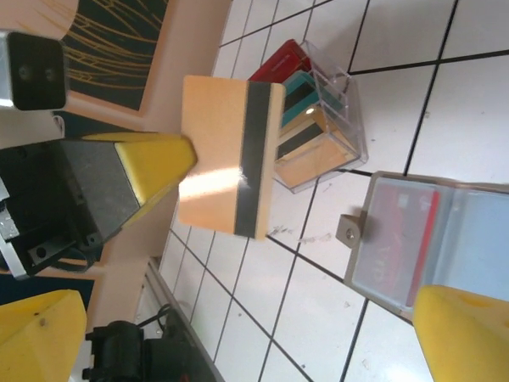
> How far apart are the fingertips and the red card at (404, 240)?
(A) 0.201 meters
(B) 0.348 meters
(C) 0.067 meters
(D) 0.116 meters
A
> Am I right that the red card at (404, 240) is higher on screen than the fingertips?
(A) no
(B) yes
B
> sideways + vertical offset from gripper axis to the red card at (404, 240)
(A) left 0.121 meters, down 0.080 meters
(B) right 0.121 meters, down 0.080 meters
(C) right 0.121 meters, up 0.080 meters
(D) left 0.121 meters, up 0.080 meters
B
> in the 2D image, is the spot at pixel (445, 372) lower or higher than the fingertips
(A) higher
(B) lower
B
